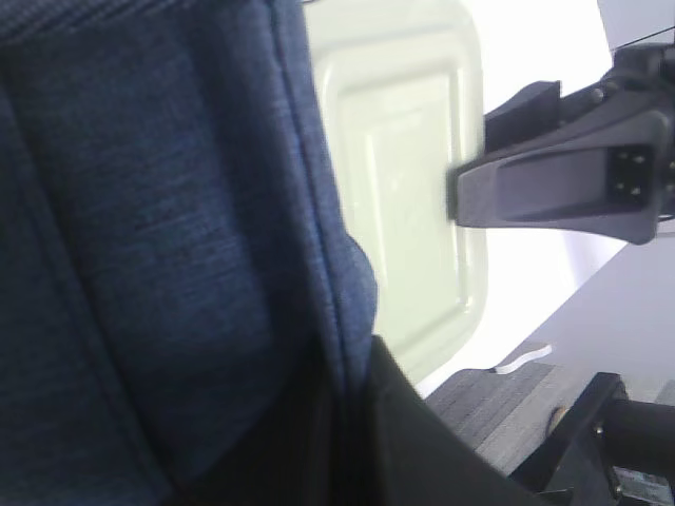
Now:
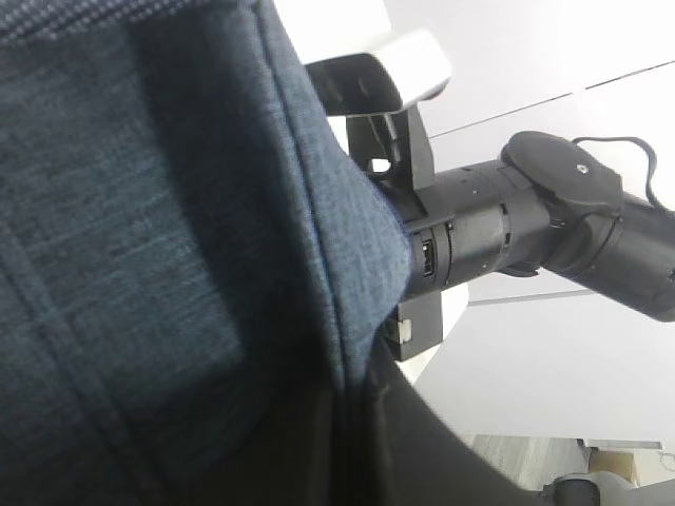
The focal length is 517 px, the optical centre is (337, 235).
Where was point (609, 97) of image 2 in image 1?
out of view
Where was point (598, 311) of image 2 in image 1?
out of view
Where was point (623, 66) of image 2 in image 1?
out of view
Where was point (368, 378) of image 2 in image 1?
on the gripper
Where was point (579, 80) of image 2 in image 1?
out of view
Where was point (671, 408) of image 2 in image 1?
out of view
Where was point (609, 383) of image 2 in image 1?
out of view
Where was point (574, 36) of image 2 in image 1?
out of view
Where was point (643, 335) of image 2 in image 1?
out of view
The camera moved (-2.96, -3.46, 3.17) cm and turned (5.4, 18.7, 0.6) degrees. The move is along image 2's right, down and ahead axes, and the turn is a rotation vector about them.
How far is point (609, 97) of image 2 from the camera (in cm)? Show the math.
In image 1: out of view, so can't triangulate
Depth ≈ 80.8 cm
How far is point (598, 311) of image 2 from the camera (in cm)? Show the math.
In image 1: out of view, so can't triangulate
Depth ≈ 102.5 cm
